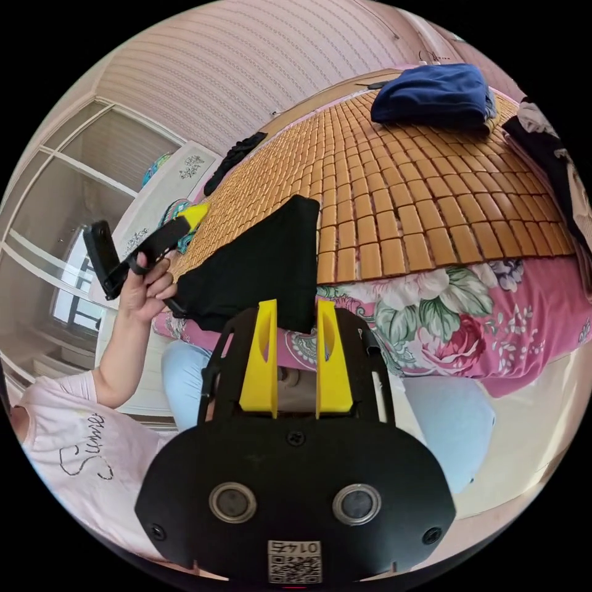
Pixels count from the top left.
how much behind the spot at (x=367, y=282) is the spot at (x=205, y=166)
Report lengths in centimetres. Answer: 127.6 cm
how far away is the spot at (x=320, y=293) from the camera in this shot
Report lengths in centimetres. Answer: 20.6 cm
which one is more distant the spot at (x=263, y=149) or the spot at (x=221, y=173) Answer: The spot at (x=221, y=173)
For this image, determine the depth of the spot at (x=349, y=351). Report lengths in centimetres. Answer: 7.9 cm
